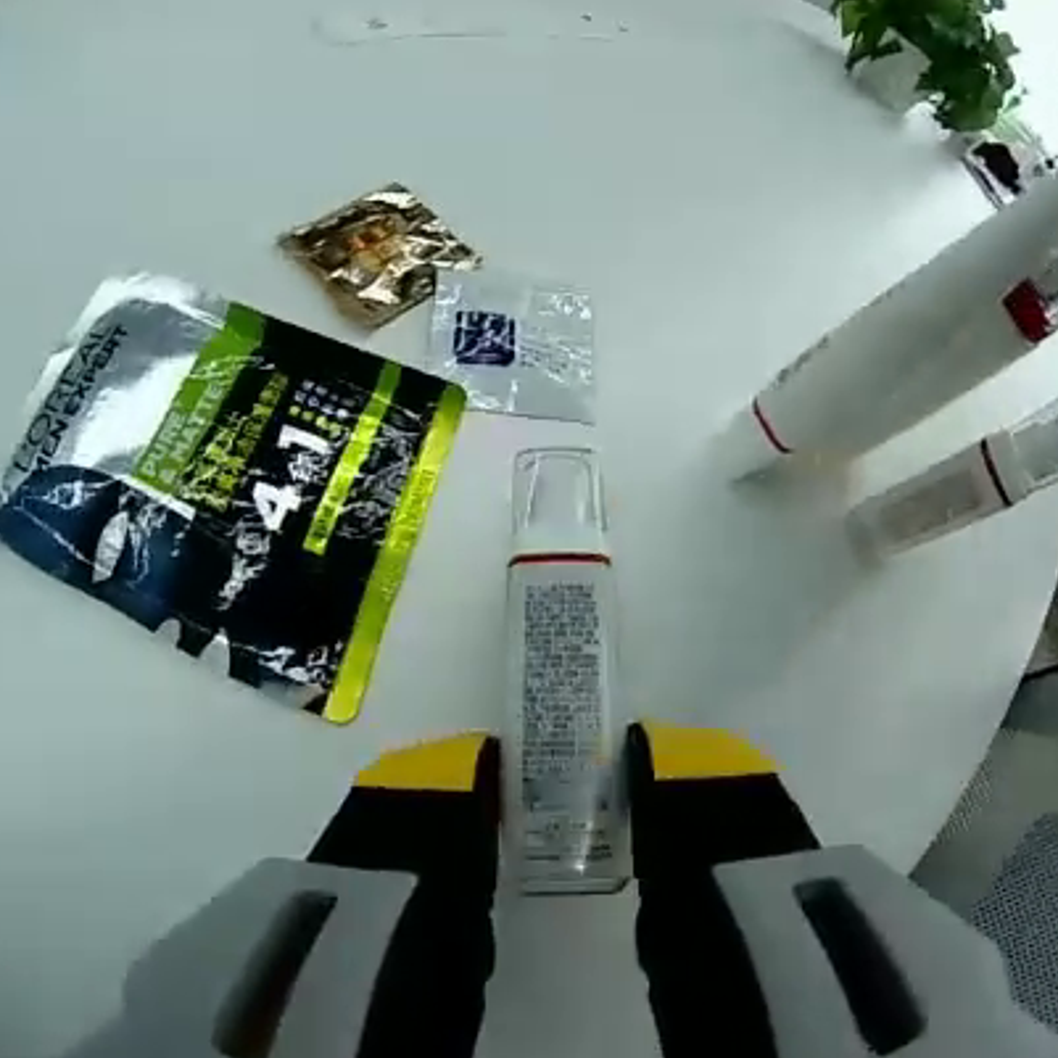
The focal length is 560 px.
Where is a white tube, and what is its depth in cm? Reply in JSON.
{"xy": [568, 753], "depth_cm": 10.5}
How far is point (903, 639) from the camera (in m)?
0.23
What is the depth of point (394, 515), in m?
0.17
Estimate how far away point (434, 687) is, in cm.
15.6
